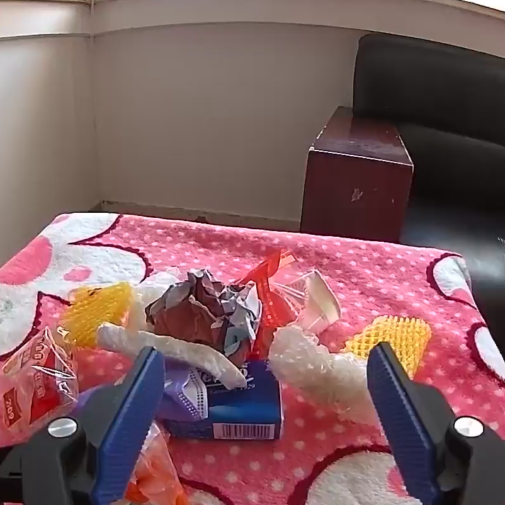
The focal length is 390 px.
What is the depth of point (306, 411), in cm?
25.2
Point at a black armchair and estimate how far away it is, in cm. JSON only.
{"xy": [485, 187], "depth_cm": 97.5}
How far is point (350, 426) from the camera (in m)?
0.240
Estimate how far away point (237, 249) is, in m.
0.435
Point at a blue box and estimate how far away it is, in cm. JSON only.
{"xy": [245, 408], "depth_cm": 22.1}
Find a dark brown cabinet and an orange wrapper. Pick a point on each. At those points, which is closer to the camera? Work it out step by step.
Dark brown cabinet: at (359, 174), depth: about 62.6 cm
Orange wrapper: at (157, 478), depth: about 16.7 cm
Comparison: 16.7 < 62.6
Closer to the camera: orange wrapper
